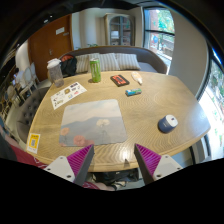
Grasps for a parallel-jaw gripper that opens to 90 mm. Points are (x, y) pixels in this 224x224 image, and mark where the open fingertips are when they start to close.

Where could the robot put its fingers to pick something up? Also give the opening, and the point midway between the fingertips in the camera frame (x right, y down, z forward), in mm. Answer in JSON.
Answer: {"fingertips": [[157, 119], [173, 131]], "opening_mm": 87, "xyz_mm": [218, 57, 304]}

